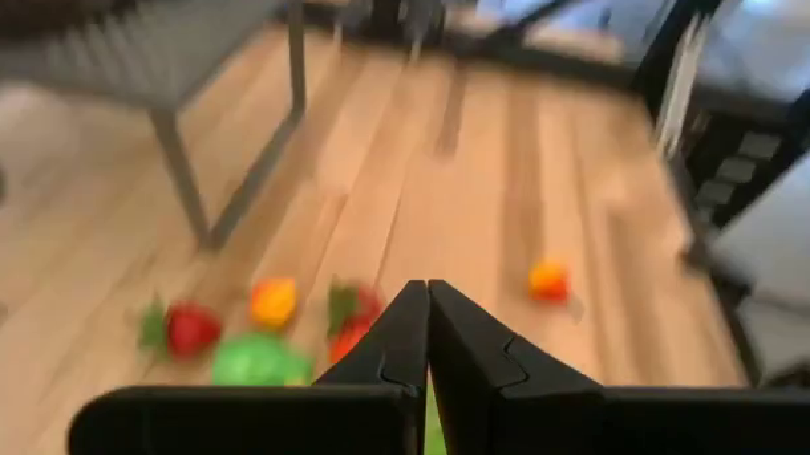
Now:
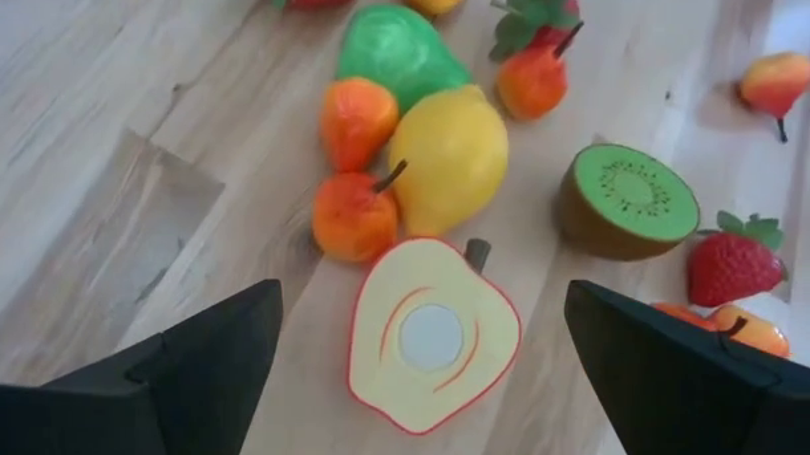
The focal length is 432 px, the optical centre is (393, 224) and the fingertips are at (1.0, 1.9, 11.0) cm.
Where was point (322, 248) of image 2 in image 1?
out of view
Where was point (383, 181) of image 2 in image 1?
out of view
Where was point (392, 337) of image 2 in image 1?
out of view
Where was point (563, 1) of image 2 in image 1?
[355, 295]
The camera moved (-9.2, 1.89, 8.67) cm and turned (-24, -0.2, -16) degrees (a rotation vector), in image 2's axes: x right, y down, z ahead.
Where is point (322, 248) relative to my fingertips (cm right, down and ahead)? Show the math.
Same point in image 1: out of view, so can't triangulate
Estimated depth ≈ 15.0 cm
Right of the camera = (x − centre x) × depth ÷ focal length = (322 − 393) × 15.0 ÷ 432 = -2.5 cm
Down from the camera = (y − centre y) × depth ÷ focal length = (248 − 224) × 15.0 ÷ 432 = 0.8 cm
Offset = (right, down, depth) − fingertips = (-2.5, 0.8, 15.0) − (1.0, 1.9, 11.0) = (-3.5, -1.1, 4.0) cm
Would the fingertips close on that exact spot? no
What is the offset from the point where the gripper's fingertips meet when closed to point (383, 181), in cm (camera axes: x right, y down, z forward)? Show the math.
Same point in image 1: out of view, so can't triangulate
Estimated depth ≈ 14.4 cm
Right of the camera = (x − centre x) × depth ÷ focal length = (383 − 393) × 14.4 ÷ 432 = -0.3 cm
Down from the camera = (y − centre y) × depth ÷ focal length = (181 − 224) × 14.4 ÷ 432 = -1.4 cm
Offset = (right, down, depth) − fingertips = (-0.3, -1.4, 14.4) − (1.0, 1.9, 11.0) = (-1.3, -3.3, 3.4) cm
Would the fingertips close on that exact spot? no
